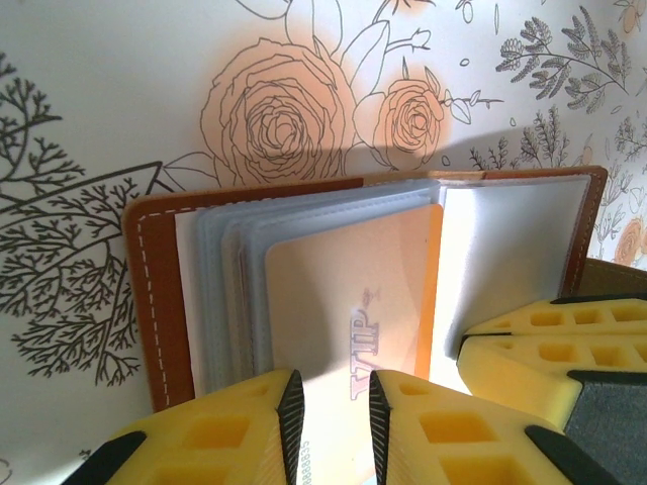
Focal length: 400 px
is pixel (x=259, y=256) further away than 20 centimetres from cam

no

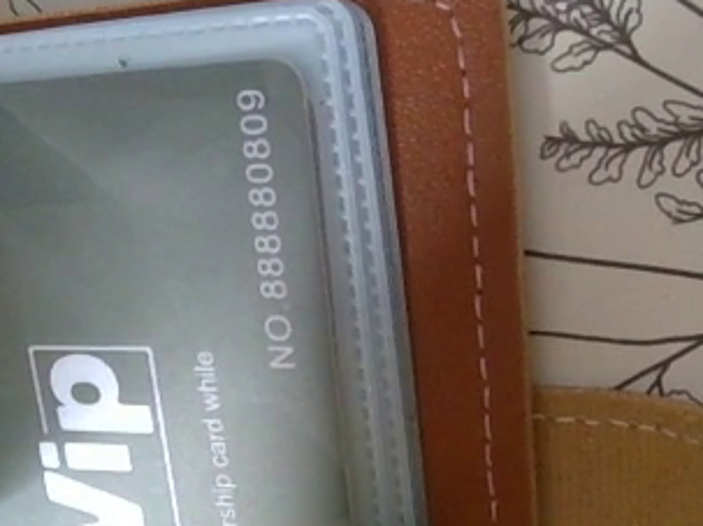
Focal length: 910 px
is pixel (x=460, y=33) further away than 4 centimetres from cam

yes

